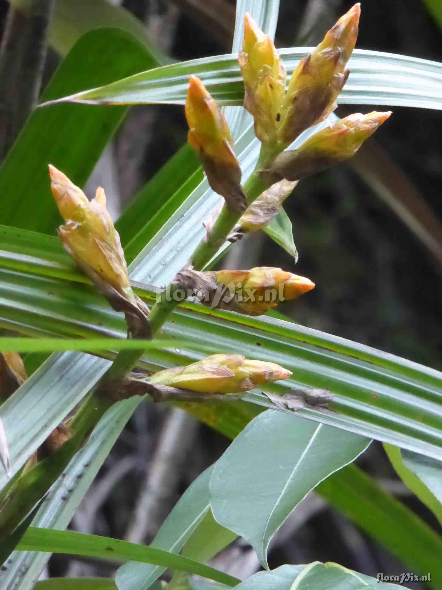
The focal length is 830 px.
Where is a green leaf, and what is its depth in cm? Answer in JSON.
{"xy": [274, 472], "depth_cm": 48.5}
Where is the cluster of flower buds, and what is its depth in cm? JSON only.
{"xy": [279, 118], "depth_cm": 34.4}
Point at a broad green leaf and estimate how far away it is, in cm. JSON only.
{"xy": [115, 551], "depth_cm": 43.1}
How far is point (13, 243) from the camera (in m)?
0.390
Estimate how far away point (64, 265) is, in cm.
38.2
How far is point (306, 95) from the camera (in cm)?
33.9
